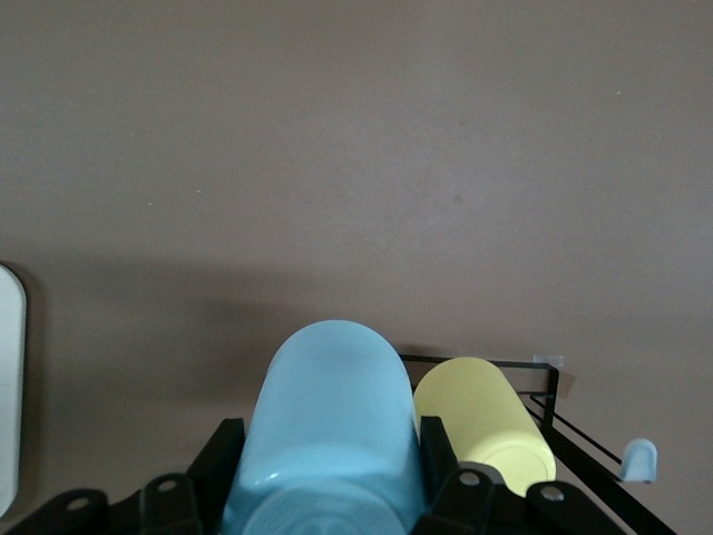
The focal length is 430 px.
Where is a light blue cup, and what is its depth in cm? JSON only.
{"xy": [330, 467], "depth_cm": 11.5}
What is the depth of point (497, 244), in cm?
39.0
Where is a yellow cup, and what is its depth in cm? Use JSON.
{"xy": [491, 429], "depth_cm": 23.8}
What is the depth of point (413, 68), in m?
0.364
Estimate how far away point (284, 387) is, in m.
0.153
